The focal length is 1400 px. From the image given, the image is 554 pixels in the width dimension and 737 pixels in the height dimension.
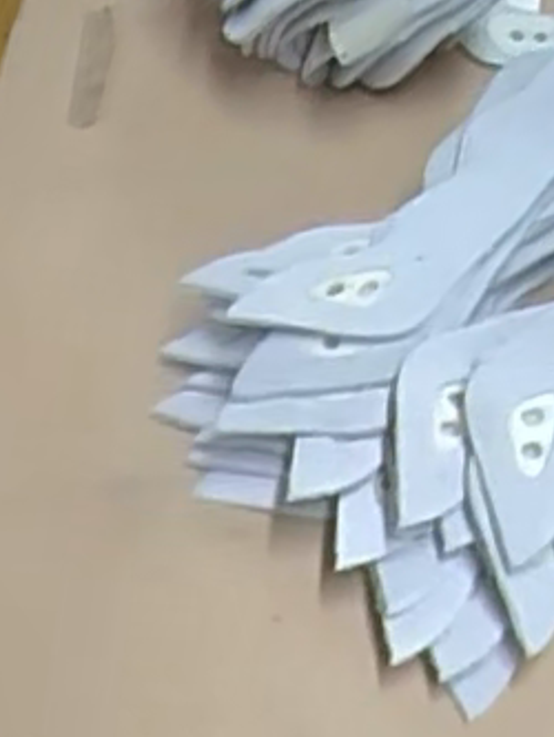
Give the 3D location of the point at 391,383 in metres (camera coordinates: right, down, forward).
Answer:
(0.024, 0.003, 0.298)

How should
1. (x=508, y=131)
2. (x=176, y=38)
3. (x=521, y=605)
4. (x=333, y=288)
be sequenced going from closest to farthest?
1. (x=521, y=605)
2. (x=333, y=288)
3. (x=508, y=131)
4. (x=176, y=38)

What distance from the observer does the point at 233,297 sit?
312mm

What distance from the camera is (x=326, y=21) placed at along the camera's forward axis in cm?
37.7

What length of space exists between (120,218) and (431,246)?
0.354 ft

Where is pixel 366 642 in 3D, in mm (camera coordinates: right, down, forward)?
(18, 55, 285)

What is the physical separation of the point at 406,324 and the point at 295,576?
0.06m

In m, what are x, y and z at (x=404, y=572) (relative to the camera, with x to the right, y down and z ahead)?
(0.026, 0.041, 0.285)

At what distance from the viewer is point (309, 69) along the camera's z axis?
1.314 feet

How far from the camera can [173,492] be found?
30.8 centimetres

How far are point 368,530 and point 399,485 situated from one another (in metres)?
0.01

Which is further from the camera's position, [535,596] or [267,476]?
[267,476]

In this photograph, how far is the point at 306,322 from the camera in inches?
11.83

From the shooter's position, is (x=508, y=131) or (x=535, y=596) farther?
(x=508, y=131)

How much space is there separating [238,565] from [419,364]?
0.06 meters

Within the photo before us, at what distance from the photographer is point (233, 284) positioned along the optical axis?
315 mm

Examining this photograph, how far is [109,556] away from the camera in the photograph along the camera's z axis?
299 mm

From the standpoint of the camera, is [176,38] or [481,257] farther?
[176,38]

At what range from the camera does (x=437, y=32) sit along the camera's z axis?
376mm

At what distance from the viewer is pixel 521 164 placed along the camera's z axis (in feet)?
1.08

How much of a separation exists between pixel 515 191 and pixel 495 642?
4.17 inches

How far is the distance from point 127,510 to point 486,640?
81 mm

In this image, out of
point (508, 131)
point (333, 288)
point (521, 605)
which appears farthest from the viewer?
point (508, 131)
